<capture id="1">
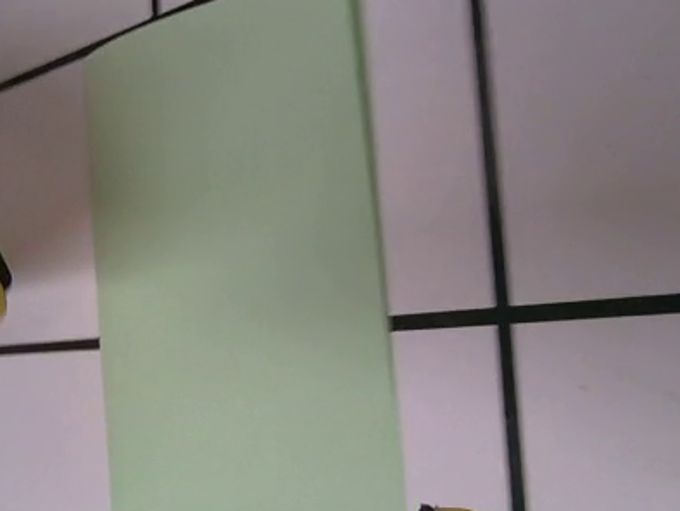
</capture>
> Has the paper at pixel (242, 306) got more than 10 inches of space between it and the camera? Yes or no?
No
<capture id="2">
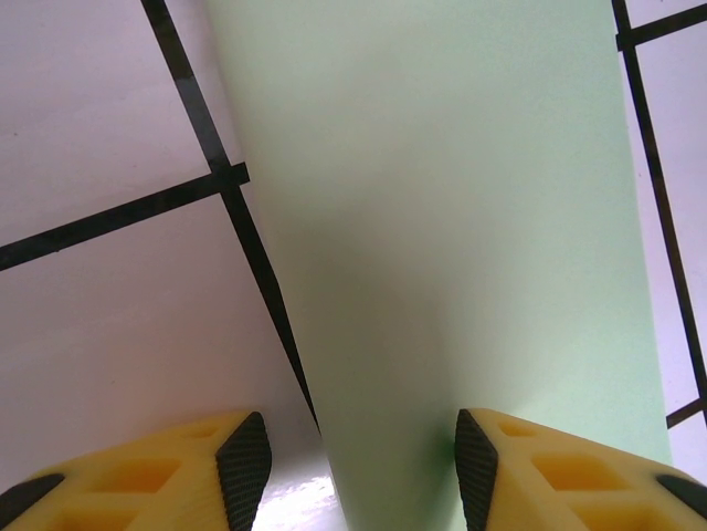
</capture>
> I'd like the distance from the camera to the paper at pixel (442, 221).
3.8 inches
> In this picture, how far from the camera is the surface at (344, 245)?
3.6 inches
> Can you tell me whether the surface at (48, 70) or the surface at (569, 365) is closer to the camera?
The surface at (48, 70)
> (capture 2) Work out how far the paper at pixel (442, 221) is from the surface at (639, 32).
2.7 inches
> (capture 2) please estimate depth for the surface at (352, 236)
3.6 inches
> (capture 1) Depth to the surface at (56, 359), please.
9.0 inches
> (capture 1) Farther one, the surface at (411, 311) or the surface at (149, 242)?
The surface at (149, 242)
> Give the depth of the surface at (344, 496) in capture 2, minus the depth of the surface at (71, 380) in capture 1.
-4.9 inches
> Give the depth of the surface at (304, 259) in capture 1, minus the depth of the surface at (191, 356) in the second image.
3.8 inches
